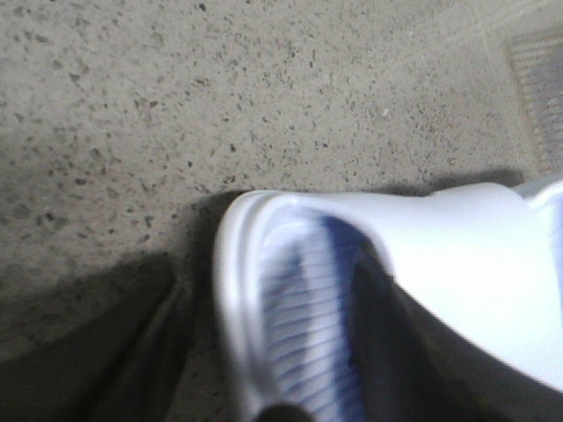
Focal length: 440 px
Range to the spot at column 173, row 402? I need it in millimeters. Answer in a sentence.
The spot at column 173, row 402 lies at roughly 125 mm from the camera.
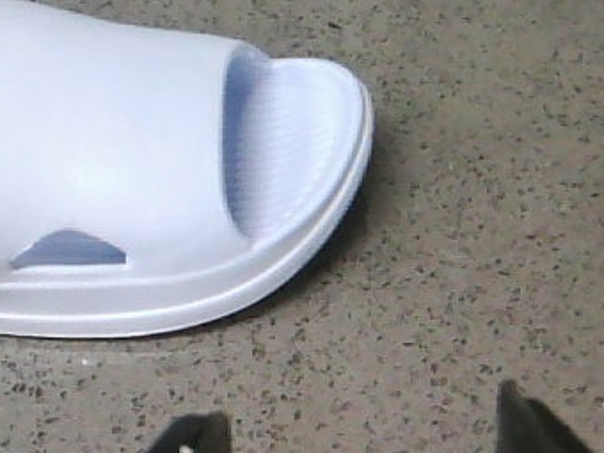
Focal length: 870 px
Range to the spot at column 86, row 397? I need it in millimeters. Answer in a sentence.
The spot at column 86, row 397 lies at roughly 256 mm from the camera.
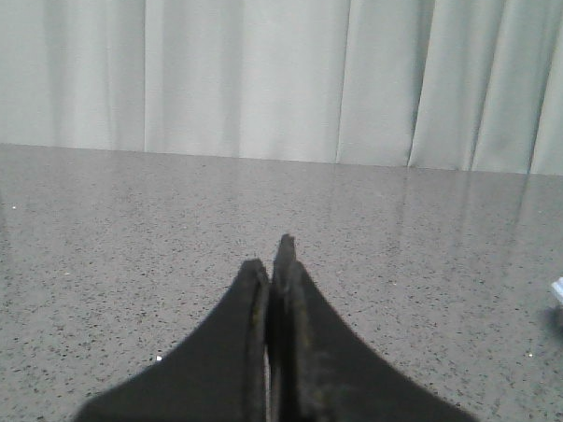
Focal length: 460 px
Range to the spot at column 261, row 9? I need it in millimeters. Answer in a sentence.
The spot at column 261, row 9 lies at roughly 682 mm from the camera.
